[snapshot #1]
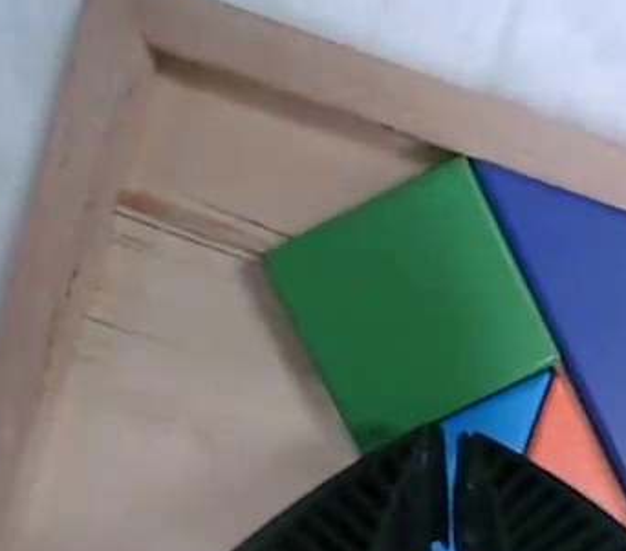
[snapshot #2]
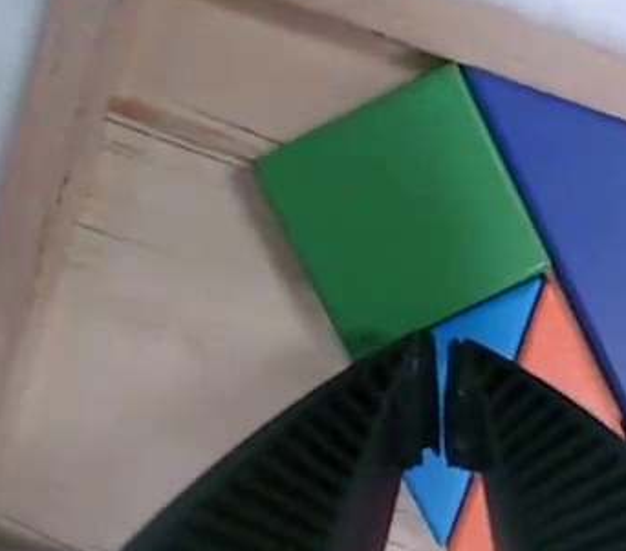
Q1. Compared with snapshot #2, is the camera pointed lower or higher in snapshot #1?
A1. higher

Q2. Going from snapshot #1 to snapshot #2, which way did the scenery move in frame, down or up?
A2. up

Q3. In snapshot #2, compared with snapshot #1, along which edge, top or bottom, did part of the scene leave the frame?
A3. top

